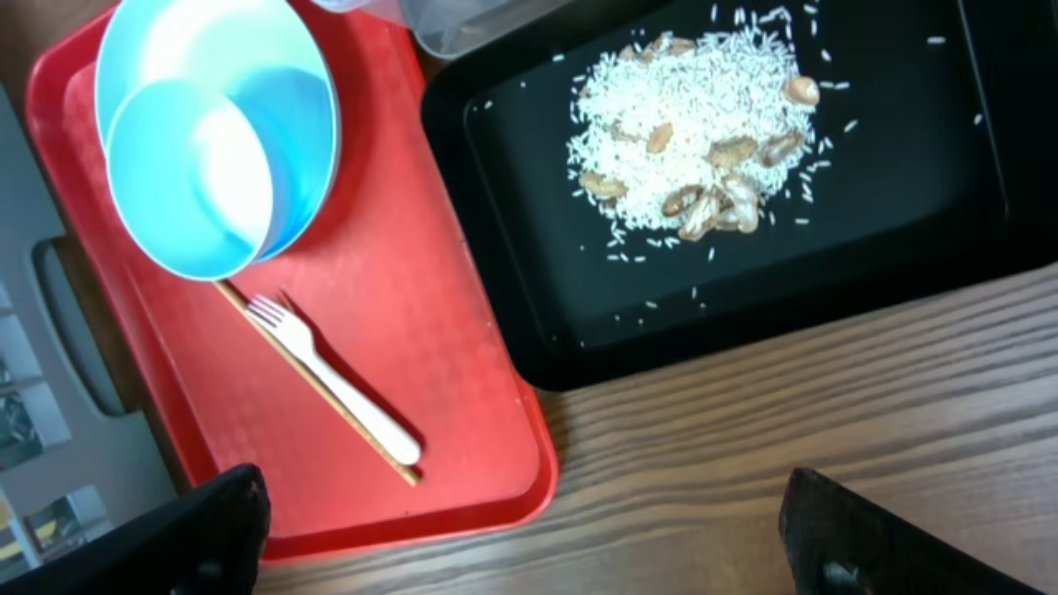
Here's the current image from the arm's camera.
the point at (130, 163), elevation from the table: 44 millimeters
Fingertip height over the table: 234 millimeters
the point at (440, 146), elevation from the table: 30 millimeters
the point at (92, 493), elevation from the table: 53 millimeters
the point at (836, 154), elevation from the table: 0 millimeters
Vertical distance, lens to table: 316 millimeters
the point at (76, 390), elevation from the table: 35 millimeters
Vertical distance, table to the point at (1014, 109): 16 millimeters
